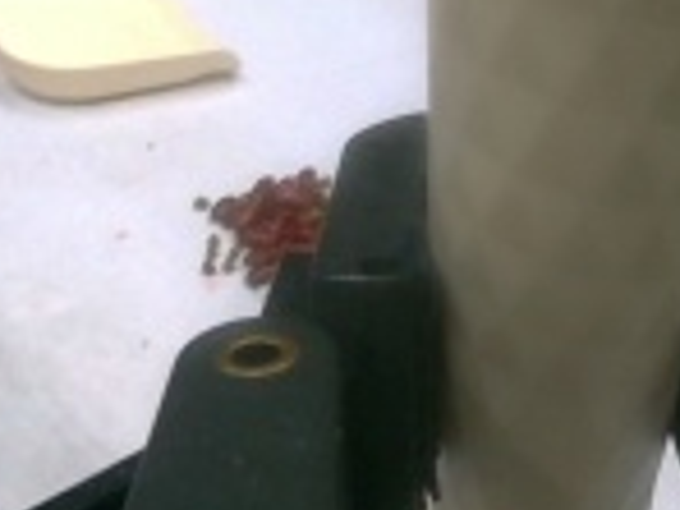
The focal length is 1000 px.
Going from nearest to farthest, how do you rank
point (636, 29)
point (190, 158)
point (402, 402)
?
point (636, 29)
point (402, 402)
point (190, 158)

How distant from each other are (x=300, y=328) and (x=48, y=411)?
0.260 metres

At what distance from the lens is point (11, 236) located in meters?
0.384

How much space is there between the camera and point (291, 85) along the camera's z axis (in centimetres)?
49.0

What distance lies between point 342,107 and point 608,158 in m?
0.413

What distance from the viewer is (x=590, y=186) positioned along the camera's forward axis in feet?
0.230

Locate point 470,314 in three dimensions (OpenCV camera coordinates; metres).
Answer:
(0.011, 0.005, 0.083)

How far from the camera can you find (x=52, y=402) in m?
0.324

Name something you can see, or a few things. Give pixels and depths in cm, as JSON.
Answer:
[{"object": "cream dustpan", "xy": [25, 11], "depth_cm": 52.5}, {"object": "cream brush handle", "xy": [622, 80], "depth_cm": 6.4}]

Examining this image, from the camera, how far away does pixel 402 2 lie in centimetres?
57.5

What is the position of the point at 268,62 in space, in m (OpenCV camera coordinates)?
(-0.034, -0.098, 0.505)

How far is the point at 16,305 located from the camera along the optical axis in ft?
1.170

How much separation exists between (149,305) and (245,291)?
0.034m

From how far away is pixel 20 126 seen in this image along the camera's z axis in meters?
0.441

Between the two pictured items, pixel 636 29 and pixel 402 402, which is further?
pixel 402 402

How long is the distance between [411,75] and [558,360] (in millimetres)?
438

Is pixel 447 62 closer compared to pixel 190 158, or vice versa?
pixel 447 62

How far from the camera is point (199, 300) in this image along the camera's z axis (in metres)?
0.364
